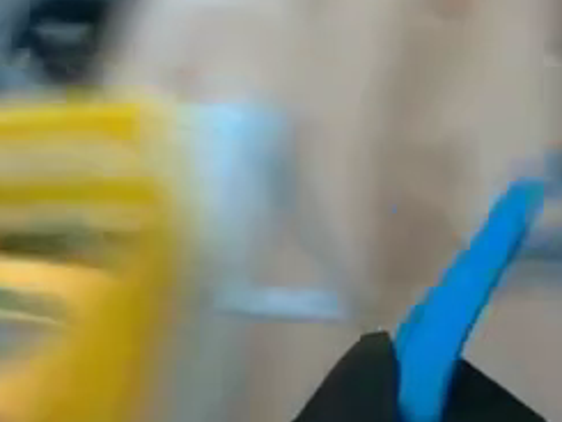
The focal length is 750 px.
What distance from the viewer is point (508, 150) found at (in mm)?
389

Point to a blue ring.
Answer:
(453, 310)

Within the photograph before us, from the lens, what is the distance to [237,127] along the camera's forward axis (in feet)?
0.862

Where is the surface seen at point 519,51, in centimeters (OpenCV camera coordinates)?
(13.9, -9.3, 42.6)

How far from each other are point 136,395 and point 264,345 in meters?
0.161

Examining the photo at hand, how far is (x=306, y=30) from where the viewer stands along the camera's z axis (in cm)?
49.2

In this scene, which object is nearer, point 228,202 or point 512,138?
point 228,202

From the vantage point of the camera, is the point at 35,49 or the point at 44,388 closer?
the point at 44,388

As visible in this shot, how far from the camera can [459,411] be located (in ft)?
0.256

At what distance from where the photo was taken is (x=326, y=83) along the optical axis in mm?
458

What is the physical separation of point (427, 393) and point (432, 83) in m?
0.369

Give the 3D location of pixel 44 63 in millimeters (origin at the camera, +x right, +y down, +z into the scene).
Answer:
(-169, -106, 550)

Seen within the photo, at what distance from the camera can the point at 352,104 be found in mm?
441

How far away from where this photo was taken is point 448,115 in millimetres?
415

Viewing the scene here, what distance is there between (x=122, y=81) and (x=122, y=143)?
333mm

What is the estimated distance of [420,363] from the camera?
90 mm

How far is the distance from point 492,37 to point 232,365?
24.6 centimetres

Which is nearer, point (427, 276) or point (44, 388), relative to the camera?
point (44, 388)
